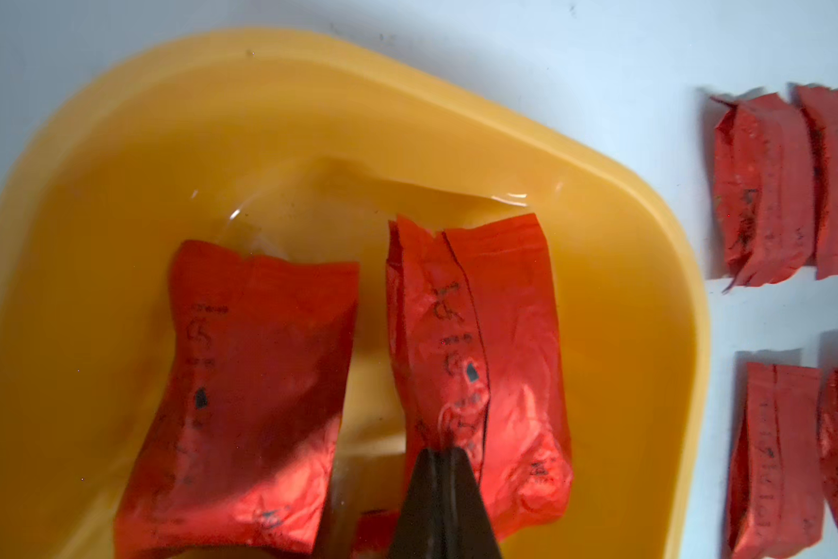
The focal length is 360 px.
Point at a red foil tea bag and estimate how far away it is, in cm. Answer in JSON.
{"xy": [230, 475], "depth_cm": 10.0}
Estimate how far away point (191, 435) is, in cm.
9.7
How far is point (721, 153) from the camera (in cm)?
18.1
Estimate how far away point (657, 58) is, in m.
0.18
